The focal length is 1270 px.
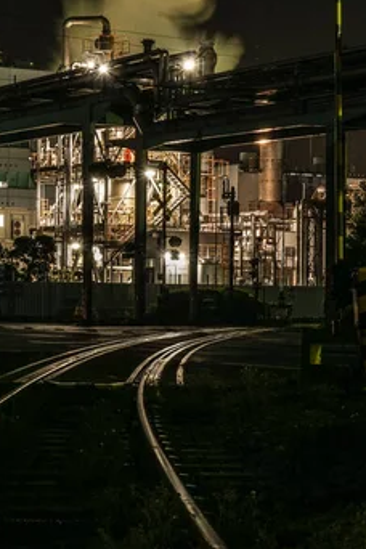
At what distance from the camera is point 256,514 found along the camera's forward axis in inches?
359

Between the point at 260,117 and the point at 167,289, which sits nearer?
the point at 260,117

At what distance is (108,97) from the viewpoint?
5402cm

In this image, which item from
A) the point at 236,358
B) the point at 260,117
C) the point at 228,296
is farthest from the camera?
the point at 228,296

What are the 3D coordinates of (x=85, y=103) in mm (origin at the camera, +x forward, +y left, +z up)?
(54878, 4204, 7402)

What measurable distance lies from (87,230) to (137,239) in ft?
8.78

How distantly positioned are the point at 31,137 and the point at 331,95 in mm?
18071

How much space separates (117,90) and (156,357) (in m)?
26.6

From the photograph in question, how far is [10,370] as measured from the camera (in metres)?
24.5

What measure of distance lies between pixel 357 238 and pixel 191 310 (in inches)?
430

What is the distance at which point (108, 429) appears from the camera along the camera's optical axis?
14.2m

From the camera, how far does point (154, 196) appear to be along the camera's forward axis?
3109 inches

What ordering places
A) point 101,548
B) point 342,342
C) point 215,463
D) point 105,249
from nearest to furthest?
point 101,548 < point 215,463 < point 342,342 < point 105,249

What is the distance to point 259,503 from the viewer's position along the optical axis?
9.80m

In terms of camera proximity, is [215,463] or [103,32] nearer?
[215,463]

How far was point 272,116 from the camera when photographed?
49.1 meters

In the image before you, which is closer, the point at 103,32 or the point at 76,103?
the point at 76,103

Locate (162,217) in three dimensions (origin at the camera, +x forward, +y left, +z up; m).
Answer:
(72.94, 1.15, 3.27)

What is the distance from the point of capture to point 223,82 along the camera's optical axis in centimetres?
5131

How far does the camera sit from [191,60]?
57151 millimetres

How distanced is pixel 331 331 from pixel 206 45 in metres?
45.7

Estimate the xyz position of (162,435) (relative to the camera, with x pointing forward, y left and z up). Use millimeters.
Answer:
(13943, 220, -1762)

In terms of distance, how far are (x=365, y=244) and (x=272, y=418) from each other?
4594cm
